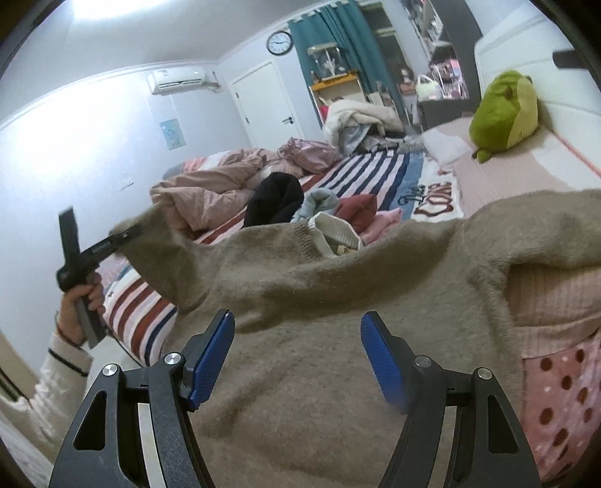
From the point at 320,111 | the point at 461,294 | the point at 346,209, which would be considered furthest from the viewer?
the point at 320,111

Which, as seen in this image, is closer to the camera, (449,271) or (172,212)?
(449,271)

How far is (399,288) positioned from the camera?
11.58 inches

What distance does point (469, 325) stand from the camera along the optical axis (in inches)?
7.18

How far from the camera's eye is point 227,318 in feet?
0.367

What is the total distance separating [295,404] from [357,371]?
77 millimetres

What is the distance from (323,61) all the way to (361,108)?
1.330 meters

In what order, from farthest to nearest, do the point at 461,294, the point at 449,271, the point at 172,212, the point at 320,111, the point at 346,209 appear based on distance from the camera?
the point at 320,111 > the point at 172,212 > the point at 346,209 > the point at 449,271 > the point at 461,294

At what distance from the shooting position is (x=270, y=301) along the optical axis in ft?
1.061

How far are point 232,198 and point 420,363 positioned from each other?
3.273 feet

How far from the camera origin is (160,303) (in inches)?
20.37

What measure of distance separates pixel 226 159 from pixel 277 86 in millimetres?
2407

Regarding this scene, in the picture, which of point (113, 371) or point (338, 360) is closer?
point (113, 371)

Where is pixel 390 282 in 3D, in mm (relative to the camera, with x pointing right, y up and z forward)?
(130, -37, 297)

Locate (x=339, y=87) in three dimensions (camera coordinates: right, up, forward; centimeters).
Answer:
(54.2, 207.0, 227.6)

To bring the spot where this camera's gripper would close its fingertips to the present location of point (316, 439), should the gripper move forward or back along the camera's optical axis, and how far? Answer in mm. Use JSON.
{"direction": "forward", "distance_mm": 45}

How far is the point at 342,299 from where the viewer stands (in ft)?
1.004

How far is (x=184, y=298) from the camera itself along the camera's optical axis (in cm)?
38.2

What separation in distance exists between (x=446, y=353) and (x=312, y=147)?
112.7cm

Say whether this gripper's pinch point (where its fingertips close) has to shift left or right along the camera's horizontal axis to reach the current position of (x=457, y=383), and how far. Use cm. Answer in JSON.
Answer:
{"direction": "right", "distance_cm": 5.9}

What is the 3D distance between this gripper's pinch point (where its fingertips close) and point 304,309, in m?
0.195

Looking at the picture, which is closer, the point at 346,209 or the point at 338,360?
the point at 338,360

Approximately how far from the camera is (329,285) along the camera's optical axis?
11.98 inches

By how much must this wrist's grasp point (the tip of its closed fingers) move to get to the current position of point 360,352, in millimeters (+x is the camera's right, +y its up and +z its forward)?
(75, -78, 118)

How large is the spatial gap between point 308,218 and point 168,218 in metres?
0.668

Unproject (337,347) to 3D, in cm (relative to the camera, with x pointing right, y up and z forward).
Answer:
(5.1, -11.3, 26.7)

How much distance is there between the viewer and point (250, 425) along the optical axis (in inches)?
8.16
